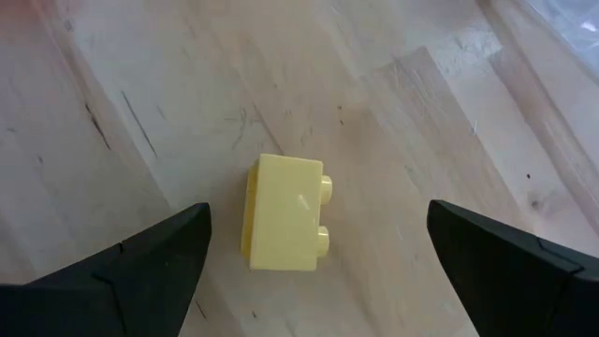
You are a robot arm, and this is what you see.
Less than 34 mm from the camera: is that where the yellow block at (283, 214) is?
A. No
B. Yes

A. No

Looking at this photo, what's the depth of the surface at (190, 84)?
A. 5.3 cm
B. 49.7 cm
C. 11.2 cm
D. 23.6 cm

C. 11.2 cm

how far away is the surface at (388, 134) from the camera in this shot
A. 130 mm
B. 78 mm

A. 130 mm

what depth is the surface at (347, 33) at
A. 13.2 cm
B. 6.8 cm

A. 13.2 cm

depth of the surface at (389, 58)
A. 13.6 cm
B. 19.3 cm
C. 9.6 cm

A. 13.6 cm

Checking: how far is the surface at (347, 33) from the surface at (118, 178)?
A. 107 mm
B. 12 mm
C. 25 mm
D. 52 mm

A. 107 mm

